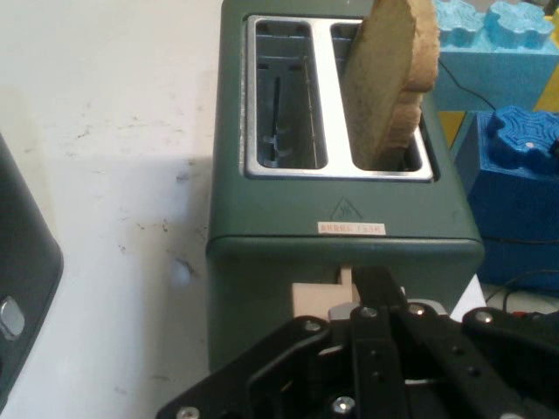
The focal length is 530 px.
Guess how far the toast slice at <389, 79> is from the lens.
Its depth is about 27.8 cm.
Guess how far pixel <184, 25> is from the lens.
Its depth is about 61.0 cm.
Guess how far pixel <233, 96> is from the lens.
Its depth is about 29.2 cm.
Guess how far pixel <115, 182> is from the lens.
Its depth is about 45.1 cm.
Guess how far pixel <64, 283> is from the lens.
Its depth is about 38.4 cm.
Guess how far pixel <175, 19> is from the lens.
Its depth is about 61.6 cm.
